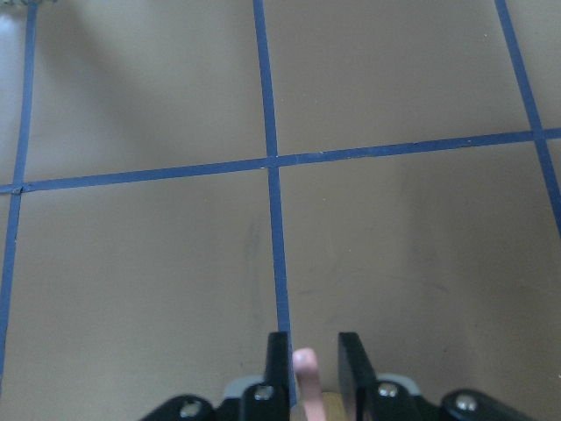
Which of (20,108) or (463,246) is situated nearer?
(463,246)

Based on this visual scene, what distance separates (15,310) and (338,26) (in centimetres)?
39.8

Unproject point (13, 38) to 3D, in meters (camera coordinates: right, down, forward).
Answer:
(-0.286, -0.183, 0.430)

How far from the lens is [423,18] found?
0.398m

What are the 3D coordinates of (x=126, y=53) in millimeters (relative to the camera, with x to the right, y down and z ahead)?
(-158, -159, 414)

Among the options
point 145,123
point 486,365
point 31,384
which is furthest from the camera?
point 145,123

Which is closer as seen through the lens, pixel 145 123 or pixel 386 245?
pixel 386 245

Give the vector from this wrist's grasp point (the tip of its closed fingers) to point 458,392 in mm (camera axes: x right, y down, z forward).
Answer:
(36, -9, -51)

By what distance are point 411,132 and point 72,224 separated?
1.045 feet

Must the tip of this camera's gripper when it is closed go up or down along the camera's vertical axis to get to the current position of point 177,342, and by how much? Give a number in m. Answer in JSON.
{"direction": "down", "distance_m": 0.051}

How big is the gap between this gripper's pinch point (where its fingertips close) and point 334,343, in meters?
0.176

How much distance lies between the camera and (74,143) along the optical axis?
0.392m

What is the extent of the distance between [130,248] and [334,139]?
20.8cm

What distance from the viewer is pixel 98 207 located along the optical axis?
373mm

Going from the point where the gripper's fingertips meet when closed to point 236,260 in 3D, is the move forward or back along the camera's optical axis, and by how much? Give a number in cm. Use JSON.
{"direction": "forward", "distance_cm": 19.0}

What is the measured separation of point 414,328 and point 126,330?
0.237 metres

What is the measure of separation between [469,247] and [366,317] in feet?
0.339

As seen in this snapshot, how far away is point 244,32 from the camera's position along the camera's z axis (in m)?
0.410

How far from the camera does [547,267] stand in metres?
0.329

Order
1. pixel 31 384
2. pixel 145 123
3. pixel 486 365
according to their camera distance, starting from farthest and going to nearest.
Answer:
1. pixel 145 123
2. pixel 31 384
3. pixel 486 365

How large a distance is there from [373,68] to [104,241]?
11.64 inches

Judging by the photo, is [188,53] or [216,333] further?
[188,53]

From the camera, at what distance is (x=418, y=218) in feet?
1.140

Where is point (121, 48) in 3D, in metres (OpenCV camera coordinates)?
(-0.164, -0.165, 0.416)

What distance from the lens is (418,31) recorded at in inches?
15.54

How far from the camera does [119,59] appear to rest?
1.354 feet

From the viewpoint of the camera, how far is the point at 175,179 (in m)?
0.374
